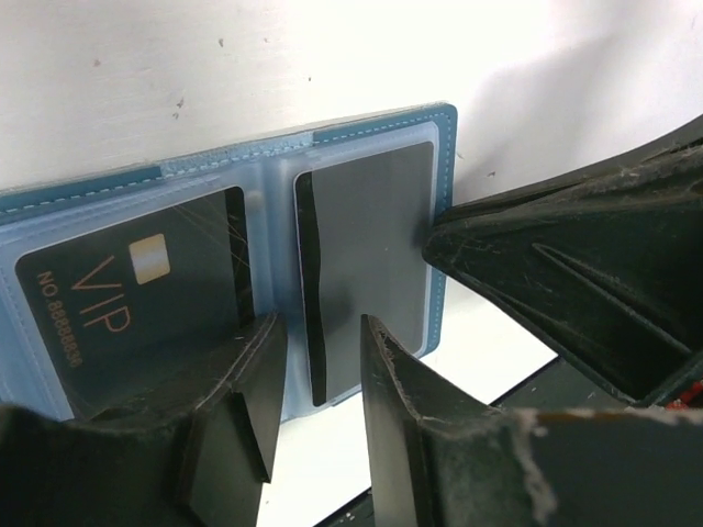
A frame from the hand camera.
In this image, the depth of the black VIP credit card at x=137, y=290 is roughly 12 cm.
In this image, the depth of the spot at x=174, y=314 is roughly 12 cm.
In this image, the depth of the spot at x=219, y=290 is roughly 13 cm.
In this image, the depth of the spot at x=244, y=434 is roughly 9 cm.
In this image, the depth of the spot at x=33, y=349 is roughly 11 cm.
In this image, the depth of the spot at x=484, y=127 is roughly 18 cm.
